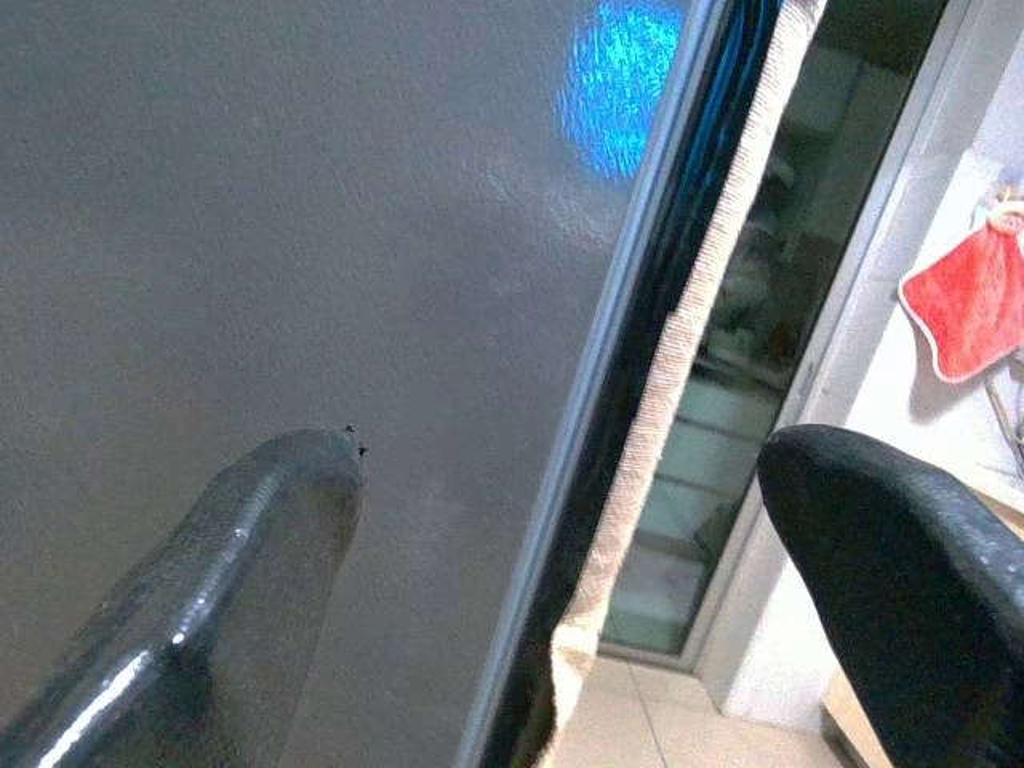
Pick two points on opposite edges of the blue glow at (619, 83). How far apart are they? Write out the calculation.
Physical size ≈ 3.5 cm
Edges: (567, 67), (660, 97)
Apparent size = √((660 - 567)² + (97 - 67)²) = 98 px
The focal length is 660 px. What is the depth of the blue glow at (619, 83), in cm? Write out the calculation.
Depth = focal length · physical size / apparent size = 660 · 3.5 / 98 = 23.6 cm
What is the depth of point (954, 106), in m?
1.18
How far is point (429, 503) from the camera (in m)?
0.26
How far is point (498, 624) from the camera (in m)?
0.28
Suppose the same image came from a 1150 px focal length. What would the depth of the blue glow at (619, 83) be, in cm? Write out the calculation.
Depth = focal length · physical size / apparent size = 1150 · 3.5 / 98 = 41.1 cm
